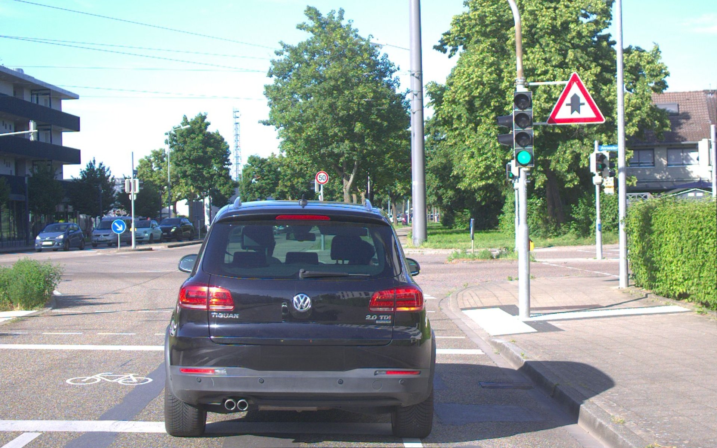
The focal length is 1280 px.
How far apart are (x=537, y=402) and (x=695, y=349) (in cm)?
314

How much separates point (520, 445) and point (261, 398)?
1972 millimetres

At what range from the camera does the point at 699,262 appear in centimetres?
1856

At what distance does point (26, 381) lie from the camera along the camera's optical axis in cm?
1178

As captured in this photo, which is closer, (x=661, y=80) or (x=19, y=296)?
(x=19, y=296)

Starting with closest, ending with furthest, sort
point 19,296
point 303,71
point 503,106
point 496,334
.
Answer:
point 496,334, point 19,296, point 503,106, point 303,71

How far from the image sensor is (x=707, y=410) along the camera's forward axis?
9393 mm

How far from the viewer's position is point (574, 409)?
33.8 feet

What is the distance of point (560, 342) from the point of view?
14497 millimetres

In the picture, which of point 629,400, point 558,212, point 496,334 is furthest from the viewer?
point 558,212

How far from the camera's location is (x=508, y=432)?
30.8 feet

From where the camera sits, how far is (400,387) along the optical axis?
803 centimetres

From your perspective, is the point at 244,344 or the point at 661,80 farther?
the point at 661,80

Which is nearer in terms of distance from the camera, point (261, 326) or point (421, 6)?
point (261, 326)

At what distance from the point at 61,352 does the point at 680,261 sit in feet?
32.4

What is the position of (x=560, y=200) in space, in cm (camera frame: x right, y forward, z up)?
(807, 5057, 76)

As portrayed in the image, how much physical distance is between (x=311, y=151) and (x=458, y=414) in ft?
194

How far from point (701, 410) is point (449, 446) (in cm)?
204

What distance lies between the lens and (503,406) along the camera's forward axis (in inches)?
420

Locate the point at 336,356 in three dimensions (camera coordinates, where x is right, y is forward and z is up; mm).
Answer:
(-123, 8002, -852)

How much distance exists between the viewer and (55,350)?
14.4 metres

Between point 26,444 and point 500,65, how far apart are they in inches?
1640

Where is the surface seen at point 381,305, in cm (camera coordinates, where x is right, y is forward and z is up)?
(16, 801, -54)
